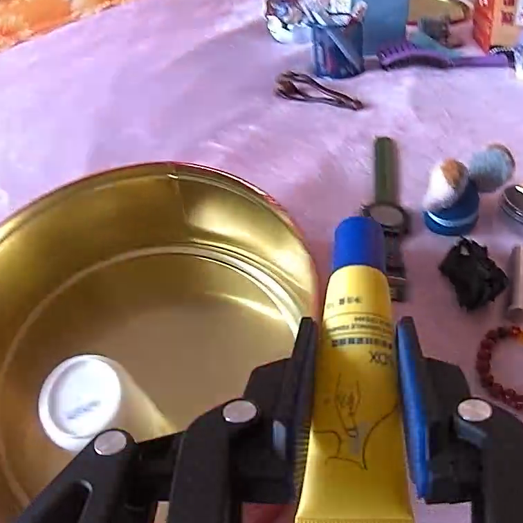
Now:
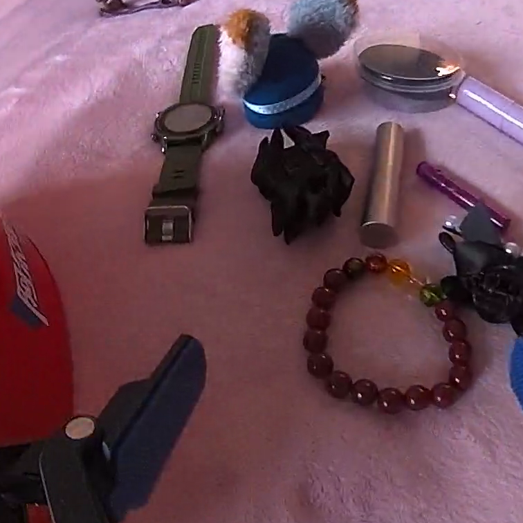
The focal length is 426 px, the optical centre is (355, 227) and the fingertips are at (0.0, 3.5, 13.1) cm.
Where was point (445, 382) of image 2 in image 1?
out of view
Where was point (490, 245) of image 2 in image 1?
out of view
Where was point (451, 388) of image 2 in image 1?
out of view
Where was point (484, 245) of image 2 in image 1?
out of view
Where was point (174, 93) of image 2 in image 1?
[370, 191]
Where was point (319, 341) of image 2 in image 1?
[485, 367]
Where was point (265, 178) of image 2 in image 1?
[454, 271]
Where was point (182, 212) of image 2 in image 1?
[401, 282]
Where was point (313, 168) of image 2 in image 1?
[485, 270]
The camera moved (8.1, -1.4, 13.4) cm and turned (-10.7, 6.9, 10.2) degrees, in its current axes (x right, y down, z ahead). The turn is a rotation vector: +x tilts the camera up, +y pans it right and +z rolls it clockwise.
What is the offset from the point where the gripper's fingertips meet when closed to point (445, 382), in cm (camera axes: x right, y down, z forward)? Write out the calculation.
In image 1: out of view, so can't triangulate
Depth ≈ 14.8 cm
Right of the camera ≈ 3.3 cm
Down from the camera ≈ 5.7 cm
From the fingertips = (right, down, depth) − fingertips = (3.3, 5.7, 14.8) − (0.0, 3.5, 13.1) = (3.3, 2.2, 1.7) cm
Between the fingers? no
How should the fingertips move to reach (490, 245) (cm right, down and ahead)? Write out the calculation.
In image 1: out of view, so can't triangulate
Depth ≈ 17.0 cm
Right of the camera ≈ 5.6 cm
Down from the camera ≈ 0.8 cm
From the fingertips = (right, down, depth) − fingertips = (5.6, 0.8, 17.0) − (0.0, 3.5, 13.1) = (5.6, -2.7, 3.9) cm
Between the fingers? no
